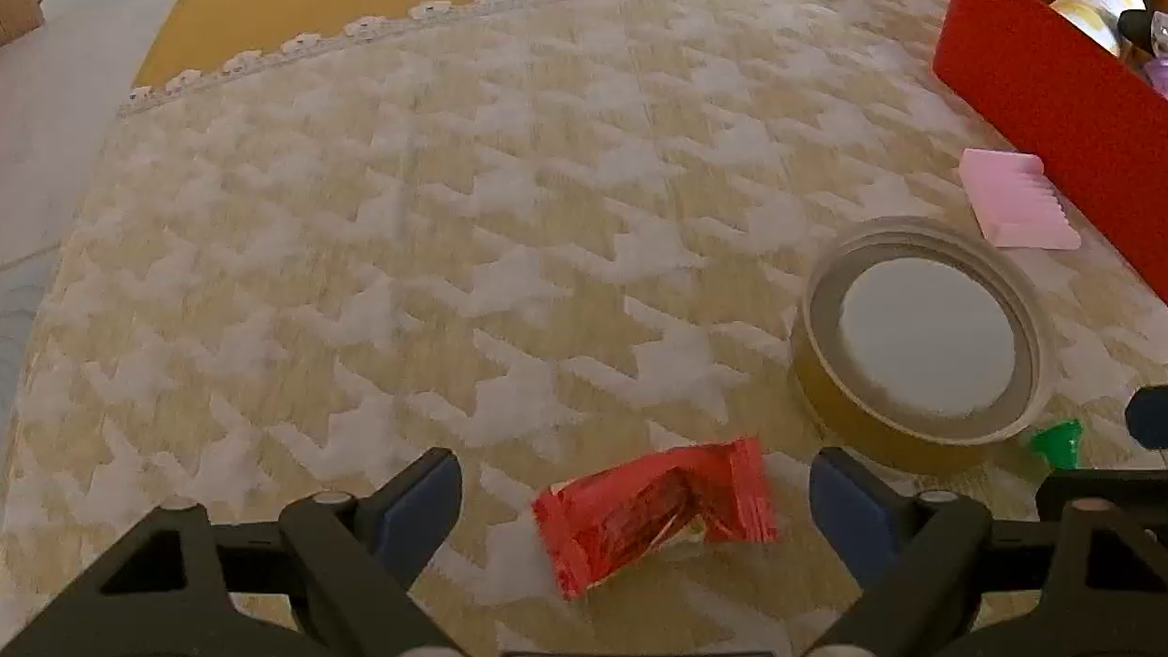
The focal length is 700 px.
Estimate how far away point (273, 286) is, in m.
0.21
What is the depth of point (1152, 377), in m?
0.19
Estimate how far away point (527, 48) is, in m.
0.30
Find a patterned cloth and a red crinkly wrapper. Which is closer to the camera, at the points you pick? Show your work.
Patterned cloth: pixel (522, 232), depth ≈ 22.9 cm
Red crinkly wrapper: pixel (605, 519), depth ≈ 15.4 cm
Comparison: 15.4 < 22.9
Closer: red crinkly wrapper
